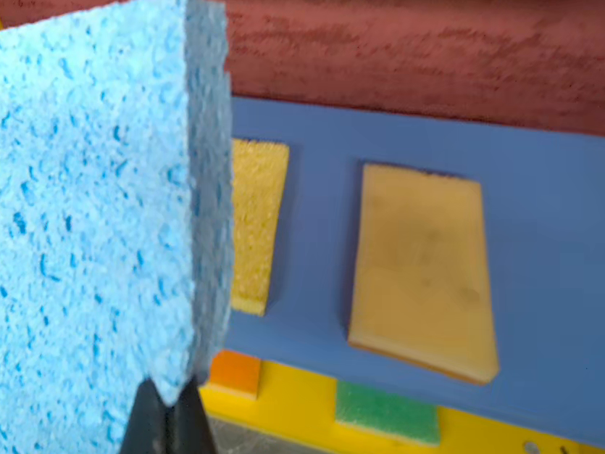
The surface at x=68, y=50 lies at roughly 3 in from the camera.
distance from the blue sponge at x=72, y=273 to the surface at x=306, y=255 is roughly 10 in
The camera sees the blue sponge at x=72, y=273 at a depth of 4 in.
The photo places the surface at x=314, y=220 at a depth of 14 in.
When the surface at x=198, y=211 and the surface at x=360, y=296 are compared by camera distance, the farther is the surface at x=360, y=296.
From the viewpoint of this photo, the surface at x=306, y=255 is 13 in away.
The distance from the camera to the surface at x=329, y=125 comes out to 16 in.
From the lens, the surface at x=200, y=153 is about 3 in away.
